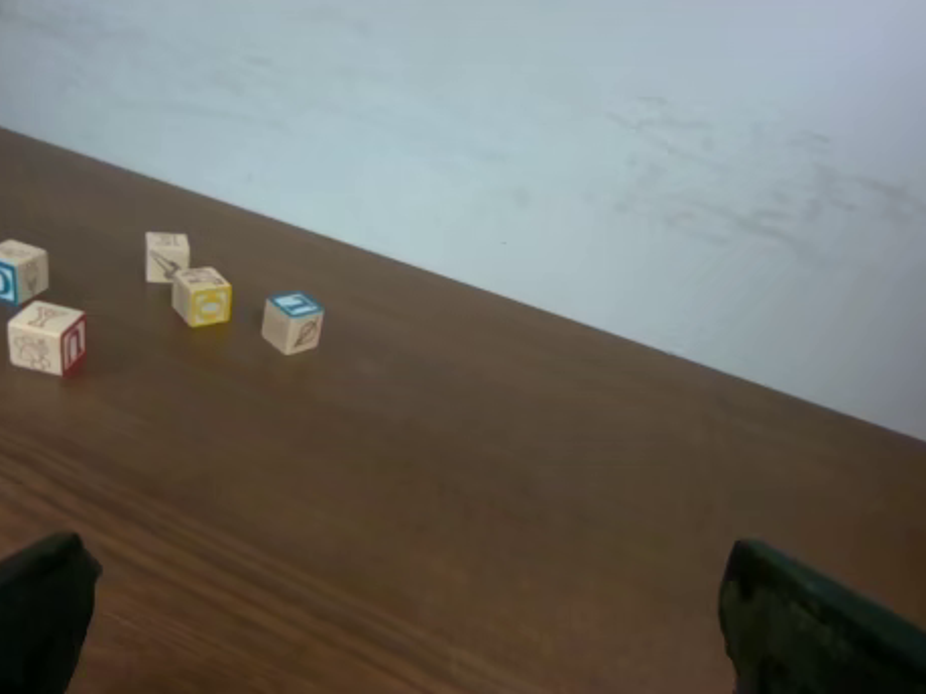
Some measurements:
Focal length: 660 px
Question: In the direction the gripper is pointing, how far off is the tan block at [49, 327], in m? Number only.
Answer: 0.266

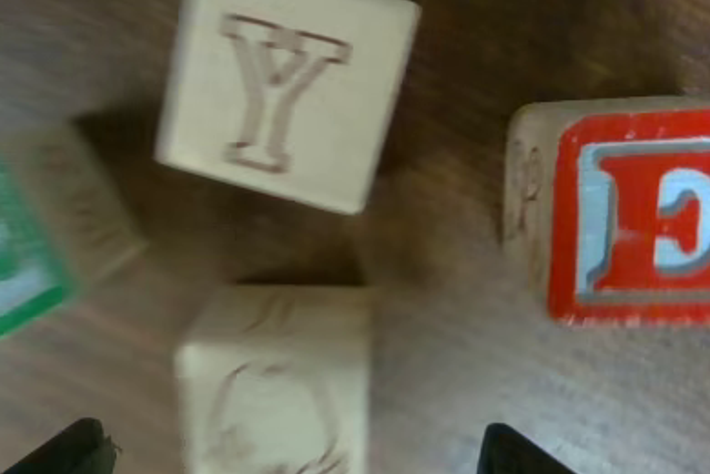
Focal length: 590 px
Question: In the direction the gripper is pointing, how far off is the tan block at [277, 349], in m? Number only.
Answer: 0.006

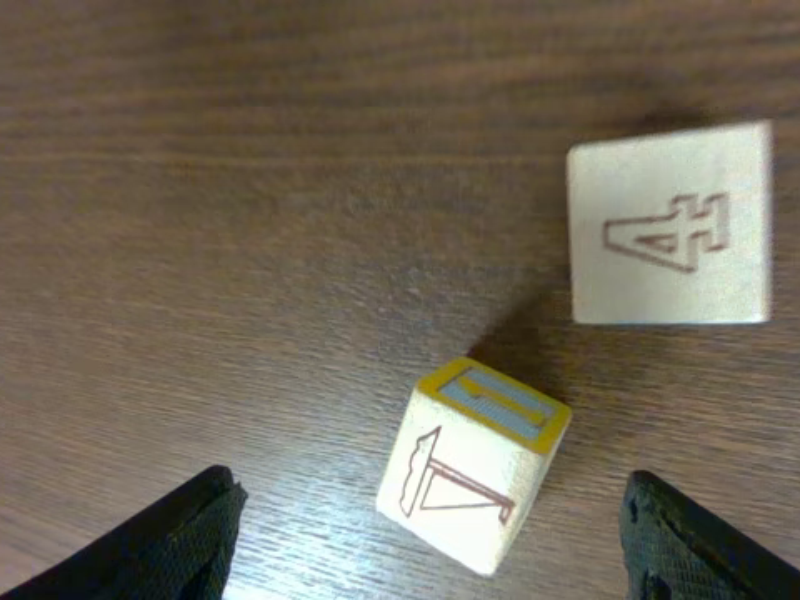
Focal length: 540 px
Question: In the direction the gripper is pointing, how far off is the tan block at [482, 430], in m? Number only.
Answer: 0.013

